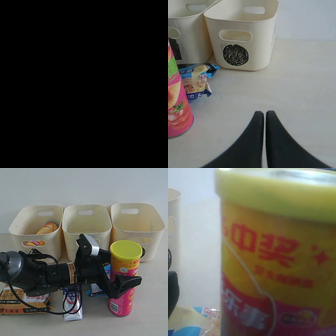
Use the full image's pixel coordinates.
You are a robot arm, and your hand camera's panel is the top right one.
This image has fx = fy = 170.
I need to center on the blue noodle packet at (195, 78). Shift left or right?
Left.

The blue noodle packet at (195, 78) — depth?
Roughly 352 mm.

